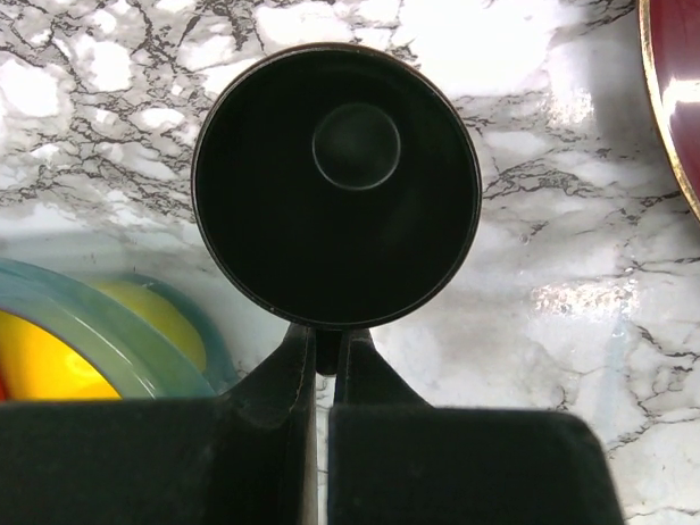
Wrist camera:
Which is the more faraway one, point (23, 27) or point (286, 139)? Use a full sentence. Of point (23, 27) and point (286, 139), the one farther from the camera is point (23, 27).
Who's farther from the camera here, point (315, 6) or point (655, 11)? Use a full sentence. Comparing point (315, 6) with point (655, 11), the object at greater depth is point (315, 6).
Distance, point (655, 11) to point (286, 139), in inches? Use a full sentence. The distance of point (655, 11) from point (286, 139) is about 5.2 inches.
